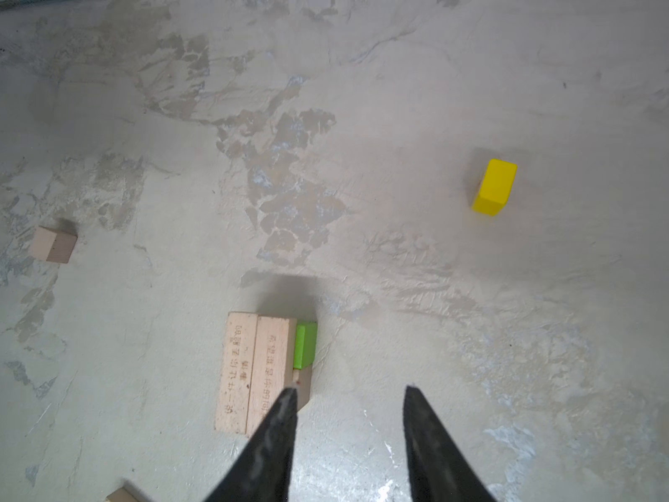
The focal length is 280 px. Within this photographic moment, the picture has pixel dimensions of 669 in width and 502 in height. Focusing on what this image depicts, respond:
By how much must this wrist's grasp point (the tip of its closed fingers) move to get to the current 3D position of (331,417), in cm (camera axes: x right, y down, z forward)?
(-0.6, 7.3, 12.9)

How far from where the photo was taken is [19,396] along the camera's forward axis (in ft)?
1.017

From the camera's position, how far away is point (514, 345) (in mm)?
199

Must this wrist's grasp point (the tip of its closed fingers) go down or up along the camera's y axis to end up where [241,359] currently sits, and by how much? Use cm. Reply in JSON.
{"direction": "down", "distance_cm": 2.2}

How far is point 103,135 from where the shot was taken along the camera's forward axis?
346 millimetres

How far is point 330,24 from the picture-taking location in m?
0.290

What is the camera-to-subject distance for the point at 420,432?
75mm

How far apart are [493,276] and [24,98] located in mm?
601

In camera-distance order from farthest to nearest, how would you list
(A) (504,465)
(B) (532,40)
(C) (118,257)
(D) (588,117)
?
(C) (118,257), (B) (532,40), (D) (588,117), (A) (504,465)

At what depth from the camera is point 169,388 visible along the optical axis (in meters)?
0.266

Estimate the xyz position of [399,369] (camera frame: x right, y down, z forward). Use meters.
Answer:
(0.051, 0.086, 0.217)

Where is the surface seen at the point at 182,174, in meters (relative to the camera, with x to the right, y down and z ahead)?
(-0.158, -0.075, 0.305)

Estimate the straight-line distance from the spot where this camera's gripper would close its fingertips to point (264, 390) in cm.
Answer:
12.0

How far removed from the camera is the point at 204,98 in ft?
1.036

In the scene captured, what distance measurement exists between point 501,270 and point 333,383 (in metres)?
0.156

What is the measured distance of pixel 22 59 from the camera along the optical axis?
415 millimetres

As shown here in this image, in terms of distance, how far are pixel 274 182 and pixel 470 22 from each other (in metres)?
0.228

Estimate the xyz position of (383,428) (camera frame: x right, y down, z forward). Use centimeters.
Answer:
(3.7, 12.5, 21.3)

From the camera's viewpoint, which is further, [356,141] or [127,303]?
[127,303]

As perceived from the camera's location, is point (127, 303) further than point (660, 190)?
Yes

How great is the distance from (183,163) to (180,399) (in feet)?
0.709

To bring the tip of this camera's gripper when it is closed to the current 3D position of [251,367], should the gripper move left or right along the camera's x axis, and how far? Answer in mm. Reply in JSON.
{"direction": "left", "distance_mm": 62}

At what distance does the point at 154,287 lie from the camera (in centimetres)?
29.0

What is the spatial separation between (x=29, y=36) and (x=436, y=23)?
557 mm

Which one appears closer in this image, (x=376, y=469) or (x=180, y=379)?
(x=376, y=469)

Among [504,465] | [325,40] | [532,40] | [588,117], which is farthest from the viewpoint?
[325,40]

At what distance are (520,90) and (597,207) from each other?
0.108 metres
